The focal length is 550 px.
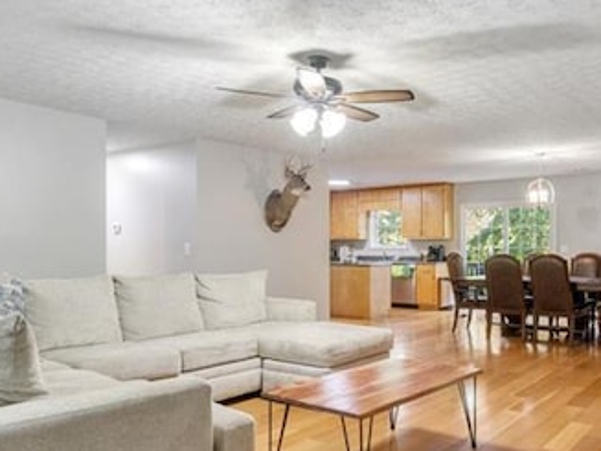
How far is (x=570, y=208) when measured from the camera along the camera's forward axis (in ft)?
27.2

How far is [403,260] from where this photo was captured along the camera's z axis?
410 inches

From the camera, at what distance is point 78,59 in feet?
12.5

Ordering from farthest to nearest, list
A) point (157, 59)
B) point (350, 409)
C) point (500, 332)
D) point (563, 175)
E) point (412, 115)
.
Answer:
point (563, 175)
point (500, 332)
point (412, 115)
point (157, 59)
point (350, 409)

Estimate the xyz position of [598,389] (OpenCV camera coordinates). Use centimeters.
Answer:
(231, 127, 386)

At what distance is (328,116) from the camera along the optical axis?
3.54m

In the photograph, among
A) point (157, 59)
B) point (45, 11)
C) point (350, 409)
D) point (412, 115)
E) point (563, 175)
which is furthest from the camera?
point (563, 175)

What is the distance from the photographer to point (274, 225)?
6.89 metres

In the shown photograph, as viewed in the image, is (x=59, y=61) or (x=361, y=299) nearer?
(x=59, y=61)

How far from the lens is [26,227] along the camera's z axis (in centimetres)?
507

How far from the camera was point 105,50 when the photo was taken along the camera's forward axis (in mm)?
3610

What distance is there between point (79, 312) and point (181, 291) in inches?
31.1

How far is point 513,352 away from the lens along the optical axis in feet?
17.7

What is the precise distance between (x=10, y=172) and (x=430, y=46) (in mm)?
3661

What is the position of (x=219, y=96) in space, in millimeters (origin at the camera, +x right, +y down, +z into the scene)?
(-601, -1005, 4564)

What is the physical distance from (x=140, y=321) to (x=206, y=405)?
2.32 meters

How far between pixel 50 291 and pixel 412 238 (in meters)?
7.27

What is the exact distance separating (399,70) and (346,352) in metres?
1.99

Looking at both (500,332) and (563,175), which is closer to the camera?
(500,332)

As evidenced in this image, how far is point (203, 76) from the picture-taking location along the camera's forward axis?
4021 millimetres

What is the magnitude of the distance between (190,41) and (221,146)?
3.13 meters

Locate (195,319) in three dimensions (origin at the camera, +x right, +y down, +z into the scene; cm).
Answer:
(-79, 75, 447)

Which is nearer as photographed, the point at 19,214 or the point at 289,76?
the point at 289,76
